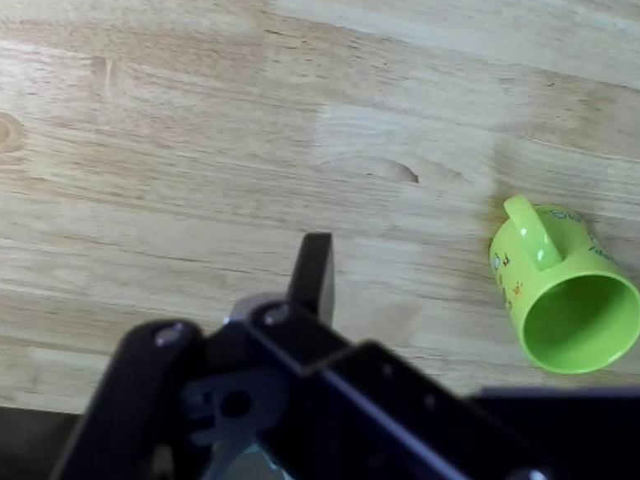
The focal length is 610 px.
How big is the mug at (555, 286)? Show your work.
Actual size ≈ 12.2 cm
Edge pixels: (506, 221), (612, 361)
Size in pixels = sqrt((612 - 506)^2 + (361 - 221)^2) = 176 px
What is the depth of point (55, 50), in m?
0.397
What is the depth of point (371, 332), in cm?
51.8
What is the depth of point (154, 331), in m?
0.105
